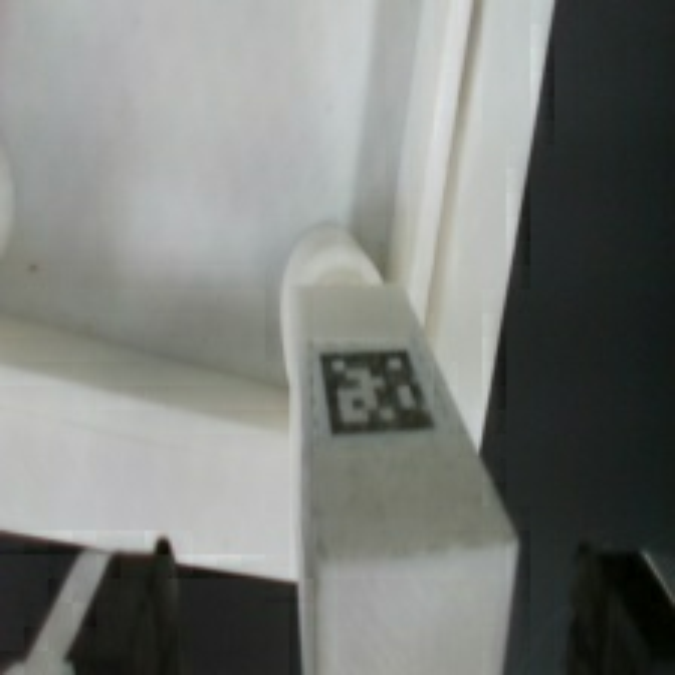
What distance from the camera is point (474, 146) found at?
0.139 metres

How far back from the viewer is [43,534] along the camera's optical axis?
135 millimetres

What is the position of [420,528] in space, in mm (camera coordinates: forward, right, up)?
(71, 12, -16)

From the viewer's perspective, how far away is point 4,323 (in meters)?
0.145

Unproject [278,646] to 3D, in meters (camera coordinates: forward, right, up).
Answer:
(0.183, -0.024, -0.068)

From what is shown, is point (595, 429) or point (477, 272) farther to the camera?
point (595, 429)

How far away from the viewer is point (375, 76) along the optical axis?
15.7 centimetres

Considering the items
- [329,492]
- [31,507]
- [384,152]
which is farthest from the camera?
[384,152]

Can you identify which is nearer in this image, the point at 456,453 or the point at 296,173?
the point at 456,453

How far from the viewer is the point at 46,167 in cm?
14.3

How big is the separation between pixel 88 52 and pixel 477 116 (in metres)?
0.114

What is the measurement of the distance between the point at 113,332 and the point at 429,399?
10.9 centimetres

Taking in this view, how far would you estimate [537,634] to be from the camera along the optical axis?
205mm

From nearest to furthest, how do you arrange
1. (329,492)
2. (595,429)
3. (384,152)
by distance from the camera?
1. (329,492)
2. (384,152)
3. (595,429)

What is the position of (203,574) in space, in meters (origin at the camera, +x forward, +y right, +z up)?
(0.173, -0.050, -0.049)

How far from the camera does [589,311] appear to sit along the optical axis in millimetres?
187

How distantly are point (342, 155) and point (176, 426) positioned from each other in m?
0.071

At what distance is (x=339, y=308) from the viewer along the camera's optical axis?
0.117 metres

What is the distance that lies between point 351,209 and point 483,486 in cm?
9.5

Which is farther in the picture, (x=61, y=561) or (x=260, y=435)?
(x=61, y=561)

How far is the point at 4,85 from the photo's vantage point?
0.138m
